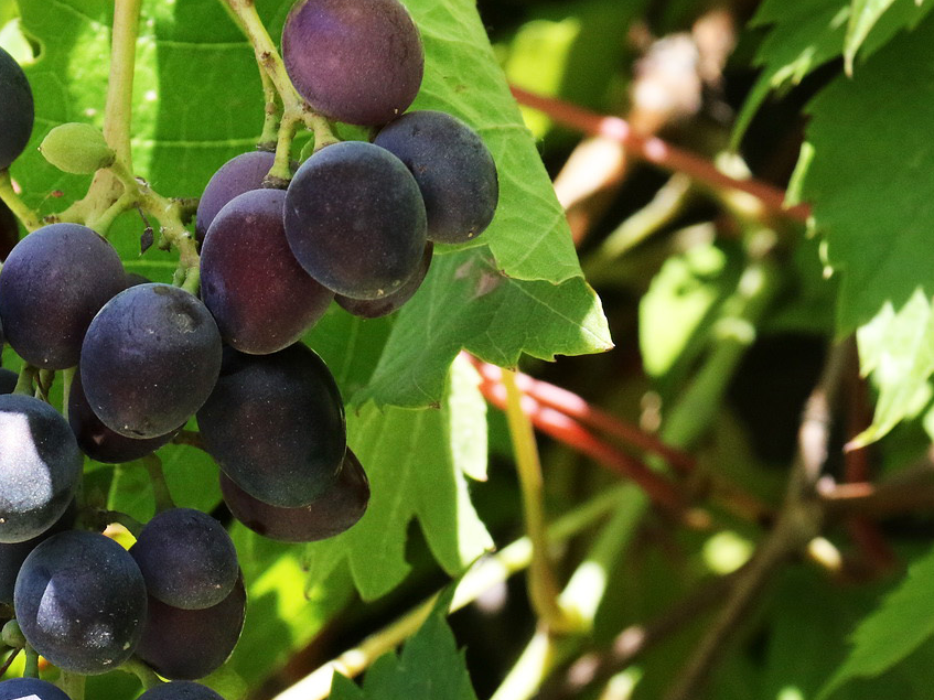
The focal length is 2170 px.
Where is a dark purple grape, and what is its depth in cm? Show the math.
Pixel: (258, 276)
Edges: (238, 196), (275, 351)
Size in pixels = √((275 - 238)² + (351 - 196)²) = 159 px
Actual size ≈ 1.8 cm
Depth = focal length · actual size / size in pixels = 2170 · 1.8 / 159 = 24.6 cm
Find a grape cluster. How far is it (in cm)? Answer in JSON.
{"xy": [119, 405], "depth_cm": 24.0}
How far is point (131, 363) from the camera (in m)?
0.238
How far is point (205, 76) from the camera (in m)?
0.328
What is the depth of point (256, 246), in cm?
24.7
